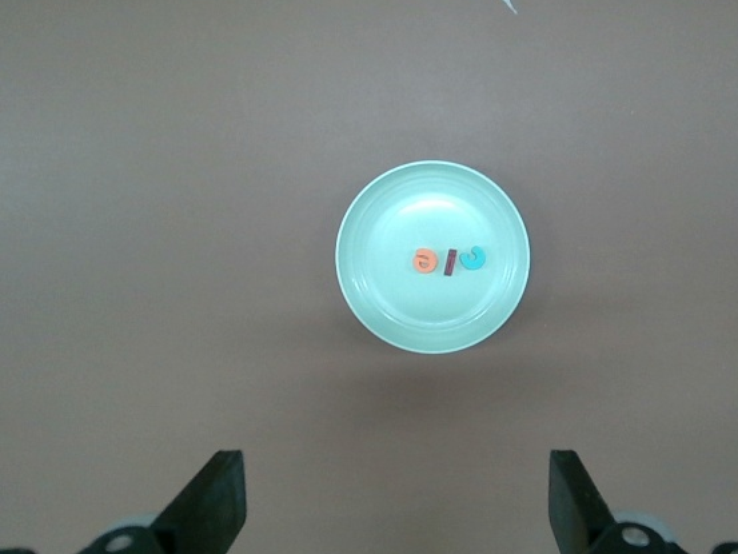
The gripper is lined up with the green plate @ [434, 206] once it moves 0.5 inches right and 3.6 inches up.
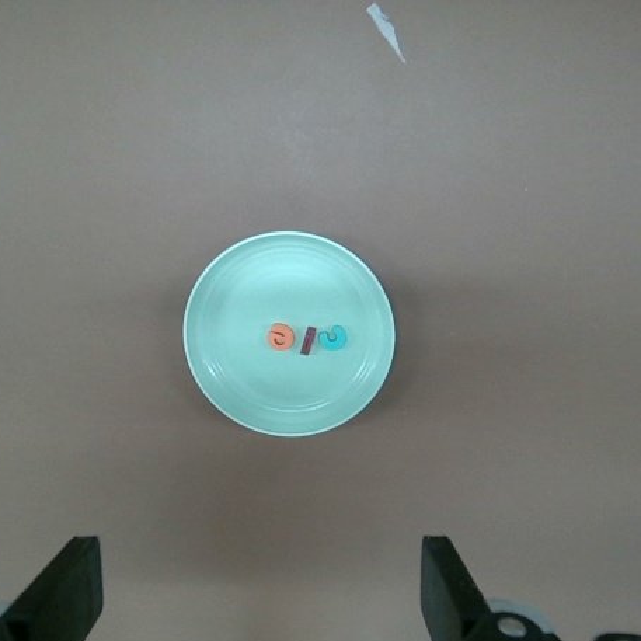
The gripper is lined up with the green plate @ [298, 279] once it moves 0.4 inches right and 3.6 inches up.
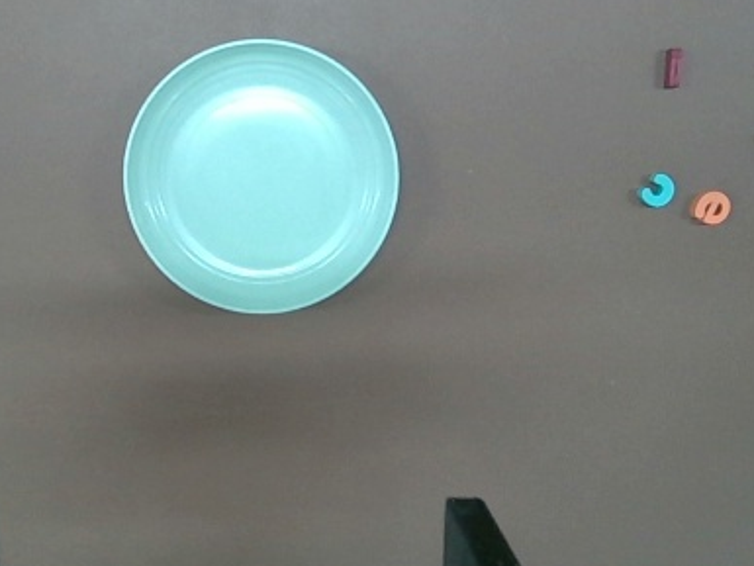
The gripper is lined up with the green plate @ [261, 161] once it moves 0.1 inches right and 3.0 inches up.
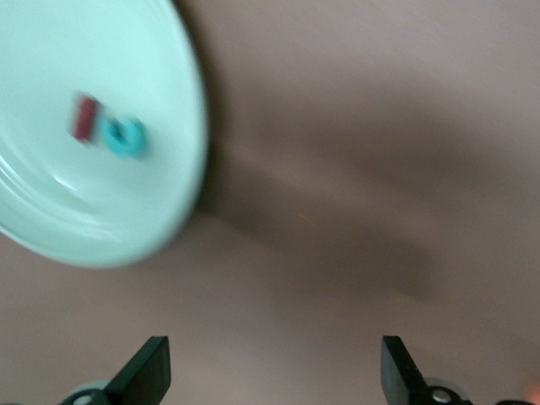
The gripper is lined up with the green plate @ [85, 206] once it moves 5.0 inches left and 2.3 inches up.
